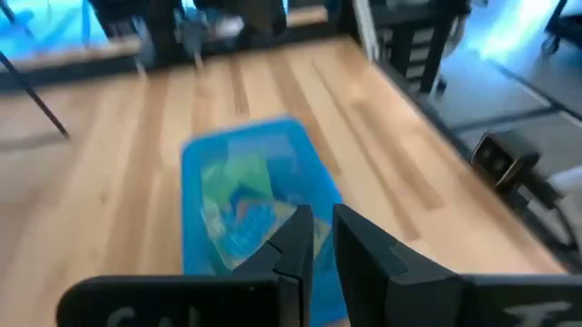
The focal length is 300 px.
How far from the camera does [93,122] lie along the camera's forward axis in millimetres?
465

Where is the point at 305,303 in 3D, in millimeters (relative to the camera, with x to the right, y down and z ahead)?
(3, 31, 67)

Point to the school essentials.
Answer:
[238, 204]

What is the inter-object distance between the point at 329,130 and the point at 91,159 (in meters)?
0.330

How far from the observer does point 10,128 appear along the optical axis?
0.466 m

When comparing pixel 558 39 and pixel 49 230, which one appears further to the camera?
pixel 558 39

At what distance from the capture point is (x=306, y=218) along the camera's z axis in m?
0.091

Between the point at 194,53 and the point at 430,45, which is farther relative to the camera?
the point at 430,45

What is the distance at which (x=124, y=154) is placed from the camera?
0.402 meters

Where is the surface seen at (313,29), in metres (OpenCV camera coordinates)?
(0.040, -0.286, 0.613)

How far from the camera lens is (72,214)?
33.4cm

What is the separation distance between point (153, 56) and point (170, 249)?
0.430 metres

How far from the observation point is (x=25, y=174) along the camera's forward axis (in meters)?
0.387

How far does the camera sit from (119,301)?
0.118ft

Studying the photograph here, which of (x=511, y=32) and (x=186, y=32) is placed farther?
(x=511, y=32)

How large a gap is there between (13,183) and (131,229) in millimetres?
205

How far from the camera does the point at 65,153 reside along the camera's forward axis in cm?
41.4

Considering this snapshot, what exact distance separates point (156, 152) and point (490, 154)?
404 millimetres
